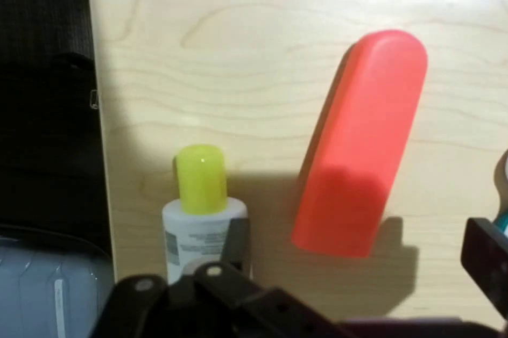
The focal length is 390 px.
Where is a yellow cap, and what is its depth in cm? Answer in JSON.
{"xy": [201, 177], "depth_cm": 18.0}
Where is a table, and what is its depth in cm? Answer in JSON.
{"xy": [475, 80], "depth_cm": 19.1}
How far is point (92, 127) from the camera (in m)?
0.714
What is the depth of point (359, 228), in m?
0.191
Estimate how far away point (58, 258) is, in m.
0.840
